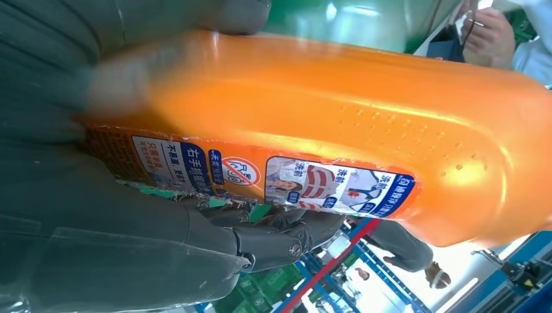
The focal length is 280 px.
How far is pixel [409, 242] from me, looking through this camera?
Maybe 247 cm.
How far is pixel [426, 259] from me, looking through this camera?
Maybe 245 cm.
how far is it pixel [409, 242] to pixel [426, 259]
20 cm or so.
